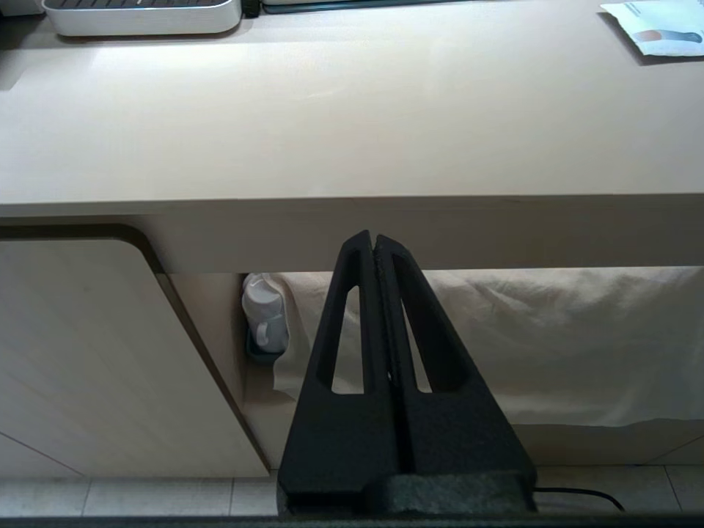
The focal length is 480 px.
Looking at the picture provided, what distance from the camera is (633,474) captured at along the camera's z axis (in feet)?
3.573

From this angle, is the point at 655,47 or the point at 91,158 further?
the point at 655,47

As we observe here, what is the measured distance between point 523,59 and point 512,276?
326 mm

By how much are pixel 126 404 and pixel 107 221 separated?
39.9 centimetres

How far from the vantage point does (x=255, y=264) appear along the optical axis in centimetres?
40.6

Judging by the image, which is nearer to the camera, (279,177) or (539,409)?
(279,177)

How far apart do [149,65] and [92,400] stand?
18.26 inches

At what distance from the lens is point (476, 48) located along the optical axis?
460mm

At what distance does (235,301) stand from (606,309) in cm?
53.1

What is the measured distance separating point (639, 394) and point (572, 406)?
0.101 meters

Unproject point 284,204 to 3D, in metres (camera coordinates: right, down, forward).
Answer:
(-0.050, -0.043, 0.344)

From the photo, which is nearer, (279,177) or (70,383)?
(279,177)

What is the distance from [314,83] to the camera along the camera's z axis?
0.423m

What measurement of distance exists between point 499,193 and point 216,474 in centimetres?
93.5

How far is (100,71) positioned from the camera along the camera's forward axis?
434 millimetres

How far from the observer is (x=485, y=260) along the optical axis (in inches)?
16.15

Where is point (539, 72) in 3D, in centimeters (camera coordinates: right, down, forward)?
(16.9, -17.4, 43.7)

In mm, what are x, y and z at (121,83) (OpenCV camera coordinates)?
(-210, -164, 422)

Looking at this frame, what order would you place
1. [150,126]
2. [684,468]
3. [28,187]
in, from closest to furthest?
[28,187] → [150,126] → [684,468]

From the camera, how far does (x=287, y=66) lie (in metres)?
0.440

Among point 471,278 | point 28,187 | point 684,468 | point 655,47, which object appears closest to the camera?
point 28,187

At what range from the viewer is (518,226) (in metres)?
0.373

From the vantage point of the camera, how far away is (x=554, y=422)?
764mm
